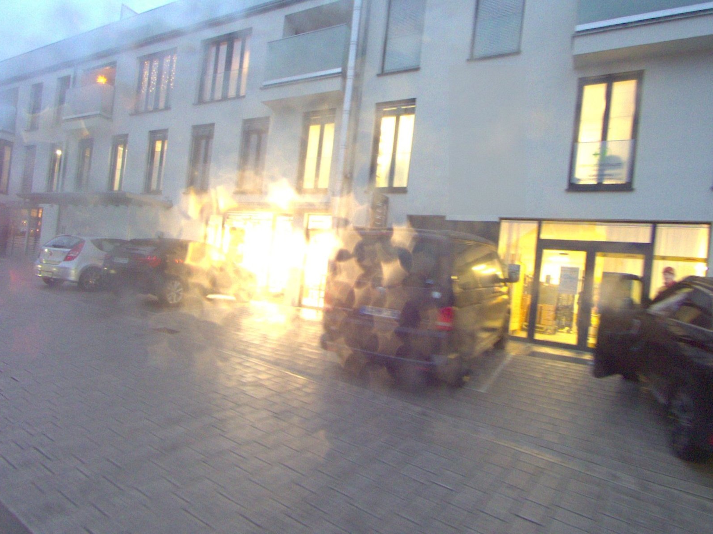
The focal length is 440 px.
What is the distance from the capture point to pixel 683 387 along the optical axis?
4538mm

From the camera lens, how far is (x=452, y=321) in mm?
5187

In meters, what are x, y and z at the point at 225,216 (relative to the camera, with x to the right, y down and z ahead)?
(-4.51, -1.67, 14.89)

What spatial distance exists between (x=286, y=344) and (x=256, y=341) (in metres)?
0.50

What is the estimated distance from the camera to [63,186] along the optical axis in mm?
19688

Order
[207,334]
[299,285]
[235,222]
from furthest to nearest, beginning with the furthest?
[235,222] → [299,285] → [207,334]

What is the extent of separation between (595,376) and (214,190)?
500 inches

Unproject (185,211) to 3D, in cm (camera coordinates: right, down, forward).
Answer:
(-628, -194, 1581)

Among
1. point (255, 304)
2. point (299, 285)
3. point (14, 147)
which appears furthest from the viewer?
point (14, 147)

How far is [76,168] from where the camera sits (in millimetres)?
19470

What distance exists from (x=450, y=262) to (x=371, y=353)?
1415 mm

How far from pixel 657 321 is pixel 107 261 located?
10.1 meters

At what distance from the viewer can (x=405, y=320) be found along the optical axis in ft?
17.5

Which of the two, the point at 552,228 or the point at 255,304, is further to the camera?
the point at 255,304

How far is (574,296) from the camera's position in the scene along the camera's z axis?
32.9 ft

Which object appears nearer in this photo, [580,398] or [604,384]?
[580,398]

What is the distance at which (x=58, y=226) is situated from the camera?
19.6m

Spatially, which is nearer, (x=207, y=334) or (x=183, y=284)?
(x=207, y=334)

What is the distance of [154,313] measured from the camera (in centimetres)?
881

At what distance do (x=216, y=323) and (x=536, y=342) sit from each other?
7.07m

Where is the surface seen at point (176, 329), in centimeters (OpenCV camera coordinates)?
(-317, 106, 755)

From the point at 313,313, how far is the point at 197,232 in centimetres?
640

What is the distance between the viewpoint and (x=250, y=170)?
1463cm
